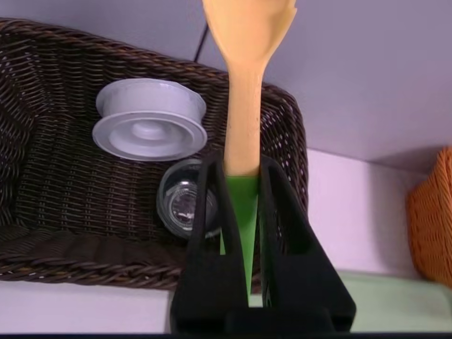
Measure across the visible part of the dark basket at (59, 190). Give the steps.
Physical span ≈ 20.3 cm
Endpoints: (43, 281), (88, 34)
Span in pixels = √((88 - 43)² + (281 - 34)²) = 251 px
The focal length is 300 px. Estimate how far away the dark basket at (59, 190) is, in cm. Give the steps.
Depth = focal length · physical span / span in pixels = 300 · 20.3 / 251 = 24.3 cm
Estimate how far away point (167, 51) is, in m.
0.28
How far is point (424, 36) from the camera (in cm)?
24.4
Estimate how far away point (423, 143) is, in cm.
40.0
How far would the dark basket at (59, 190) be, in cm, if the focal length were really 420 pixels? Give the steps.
Depth = focal length · physical span / span in pixels = 420 · 20.3 / 251 = 34.0 cm
